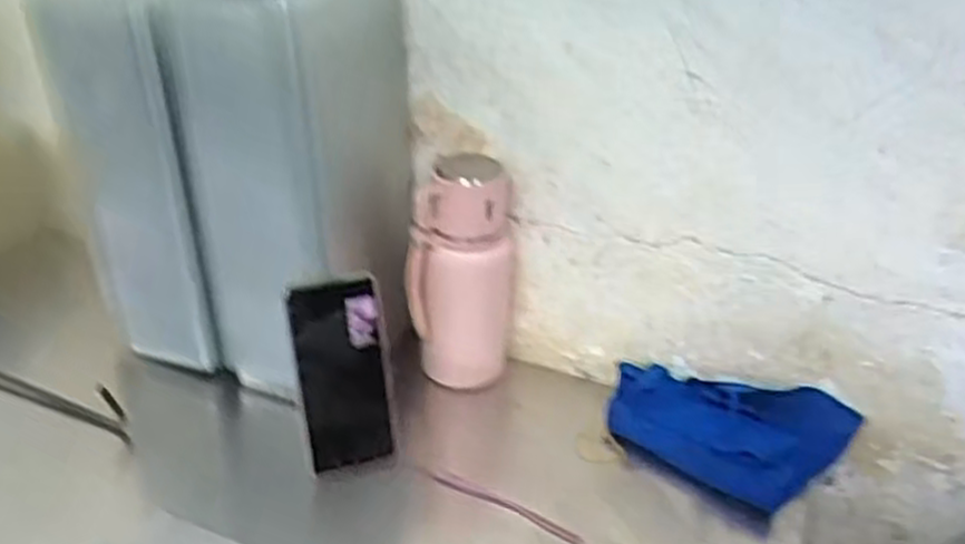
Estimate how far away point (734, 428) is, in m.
0.71
